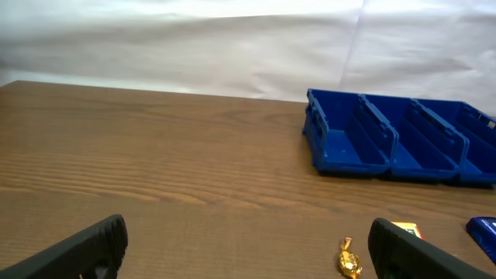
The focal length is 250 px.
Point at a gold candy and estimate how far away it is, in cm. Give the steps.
Position in the image: (350, 266)
Endpoints: (338, 261), (356, 256)
Span in the image = √((356 - 338)² + (261 - 256)²) = 19 px
True span ≈ 2.0 cm
Depth = focal length · true span / span in the image = 250 · 2.0 / 19 = 26.3 cm
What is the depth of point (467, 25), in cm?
50.6
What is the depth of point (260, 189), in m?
0.351
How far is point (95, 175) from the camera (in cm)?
35.1
